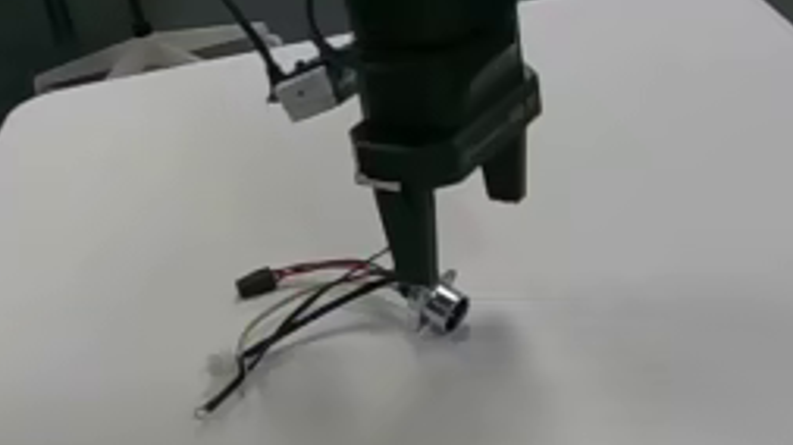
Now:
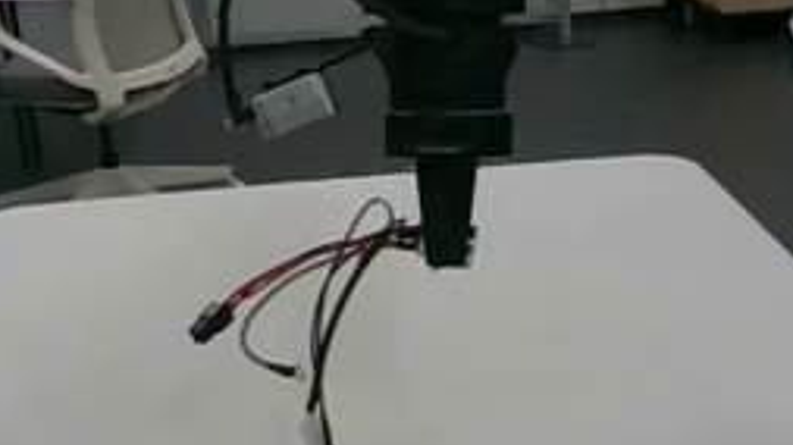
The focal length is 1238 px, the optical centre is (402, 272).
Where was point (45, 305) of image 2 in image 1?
[87, 190]
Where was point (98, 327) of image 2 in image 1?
[142, 208]
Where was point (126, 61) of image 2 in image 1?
out of view
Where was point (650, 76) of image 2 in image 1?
out of view
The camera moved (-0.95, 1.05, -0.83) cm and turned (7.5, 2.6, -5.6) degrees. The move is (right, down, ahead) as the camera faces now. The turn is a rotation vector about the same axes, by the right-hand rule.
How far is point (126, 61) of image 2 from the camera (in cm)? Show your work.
In image 1: out of view, so can't triangulate
Depth ≈ 306.0 cm
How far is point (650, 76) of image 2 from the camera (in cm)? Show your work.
In image 1: out of view, so can't triangulate
Depth ≈ 453.7 cm
